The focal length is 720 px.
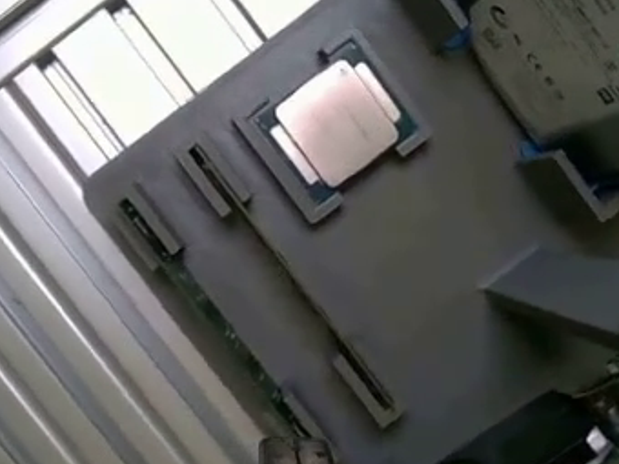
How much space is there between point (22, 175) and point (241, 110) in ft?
0.341

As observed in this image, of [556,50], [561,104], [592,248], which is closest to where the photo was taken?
[556,50]

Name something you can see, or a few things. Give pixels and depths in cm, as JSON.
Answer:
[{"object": "square processor chip", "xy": [339, 121], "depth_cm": 30.4}, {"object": "parts holder", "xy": [474, 248], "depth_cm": 32.6}, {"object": "hard drive", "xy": [601, 13], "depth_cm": 22.8}, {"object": "ram", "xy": [235, 339], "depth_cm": 31.2}]

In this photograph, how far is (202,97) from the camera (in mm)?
314

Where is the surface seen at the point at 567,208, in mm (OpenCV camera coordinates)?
(107, -10, 312)

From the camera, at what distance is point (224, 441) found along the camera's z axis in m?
0.324

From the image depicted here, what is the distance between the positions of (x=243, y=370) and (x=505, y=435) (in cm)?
11.3

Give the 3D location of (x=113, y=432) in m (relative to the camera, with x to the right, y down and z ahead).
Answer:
(-0.090, 0.093, 0.320)

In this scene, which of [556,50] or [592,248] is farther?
[592,248]

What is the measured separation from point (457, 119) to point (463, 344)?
100 millimetres

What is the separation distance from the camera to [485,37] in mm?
297

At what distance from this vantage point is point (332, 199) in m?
0.308

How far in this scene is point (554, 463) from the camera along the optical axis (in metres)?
0.253

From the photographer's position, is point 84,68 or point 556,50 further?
point 84,68

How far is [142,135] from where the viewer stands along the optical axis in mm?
312

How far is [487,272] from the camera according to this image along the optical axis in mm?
327

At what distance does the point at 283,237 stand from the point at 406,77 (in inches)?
3.48

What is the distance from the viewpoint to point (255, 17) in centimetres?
32.2
